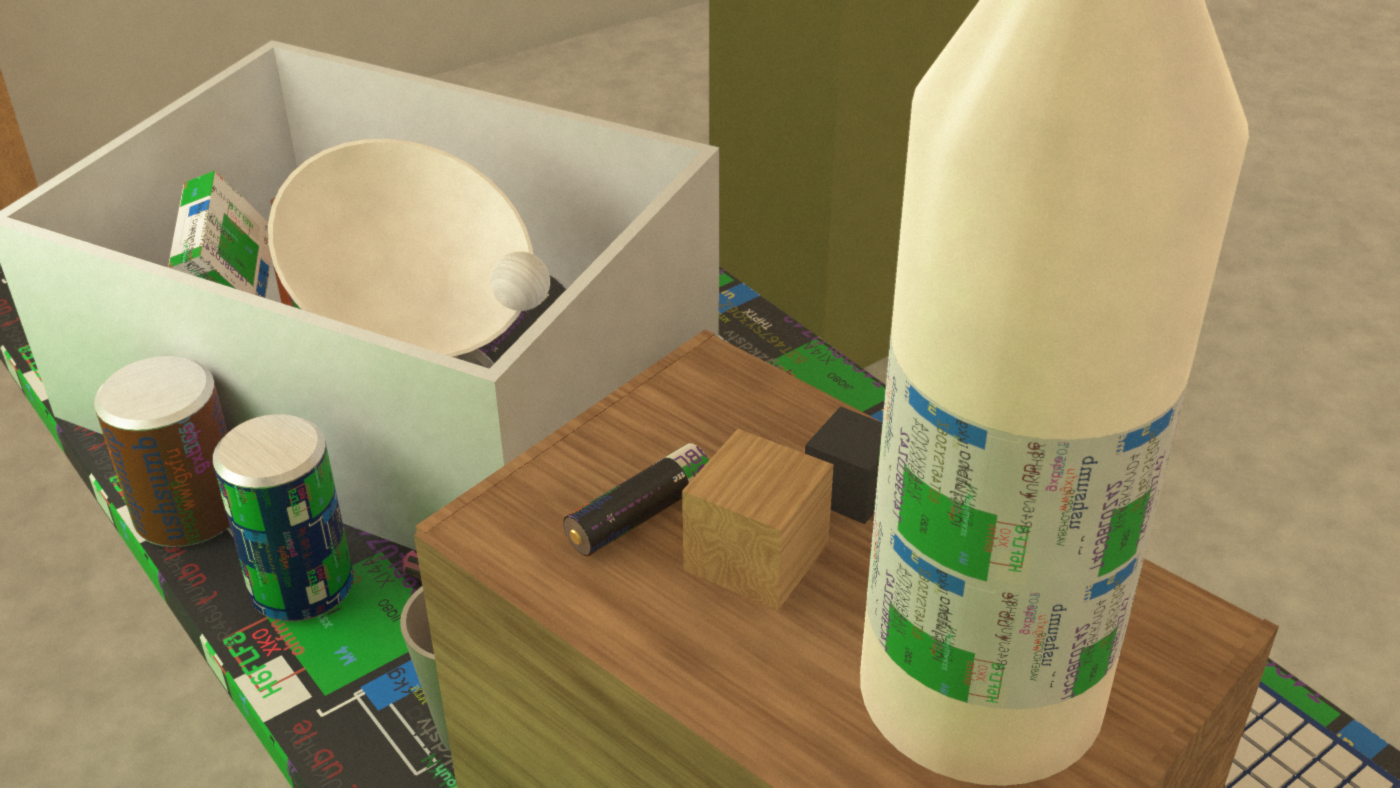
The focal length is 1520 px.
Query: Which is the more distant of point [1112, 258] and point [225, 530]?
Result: Point [225, 530]
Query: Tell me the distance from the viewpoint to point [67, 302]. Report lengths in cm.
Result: Around 102.8cm
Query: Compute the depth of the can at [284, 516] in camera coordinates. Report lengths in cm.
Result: Around 90.2cm
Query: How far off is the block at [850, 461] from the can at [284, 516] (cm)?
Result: Around 43.0cm
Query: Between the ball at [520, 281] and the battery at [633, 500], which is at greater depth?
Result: The ball
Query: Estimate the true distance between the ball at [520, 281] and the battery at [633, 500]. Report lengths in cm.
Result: Around 42.0cm
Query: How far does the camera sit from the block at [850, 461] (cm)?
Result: Around 60.4cm
